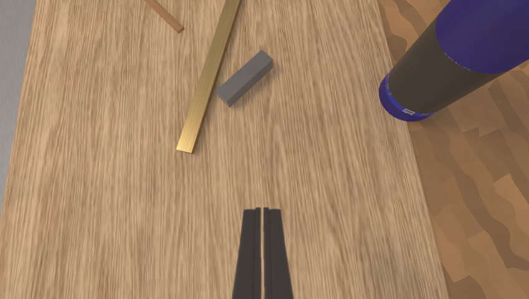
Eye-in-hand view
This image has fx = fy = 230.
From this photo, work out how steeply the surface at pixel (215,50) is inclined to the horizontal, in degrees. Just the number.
0
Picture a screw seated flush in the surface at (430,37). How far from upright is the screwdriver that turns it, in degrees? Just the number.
90
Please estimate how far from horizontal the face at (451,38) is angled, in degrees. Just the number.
90
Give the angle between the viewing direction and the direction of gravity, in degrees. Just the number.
13
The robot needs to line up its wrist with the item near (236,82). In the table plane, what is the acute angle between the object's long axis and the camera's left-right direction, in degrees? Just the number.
45
